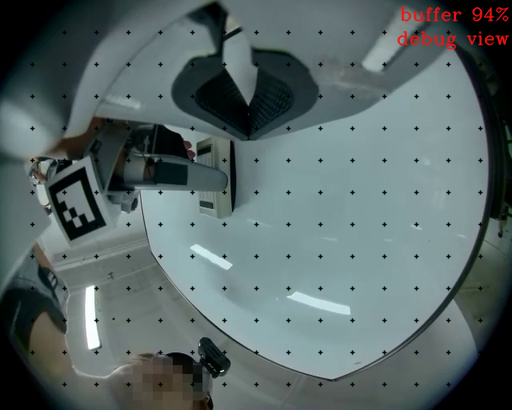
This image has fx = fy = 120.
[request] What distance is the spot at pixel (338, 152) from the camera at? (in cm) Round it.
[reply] 13 centimeters.
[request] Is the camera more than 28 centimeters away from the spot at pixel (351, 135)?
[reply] No.
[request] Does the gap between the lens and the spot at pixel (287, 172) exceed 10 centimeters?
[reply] Yes.
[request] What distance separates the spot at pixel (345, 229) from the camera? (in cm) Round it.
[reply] 14 centimeters.
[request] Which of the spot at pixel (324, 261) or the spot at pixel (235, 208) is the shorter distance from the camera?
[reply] The spot at pixel (324, 261).
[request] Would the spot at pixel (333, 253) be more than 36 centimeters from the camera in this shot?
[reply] No.
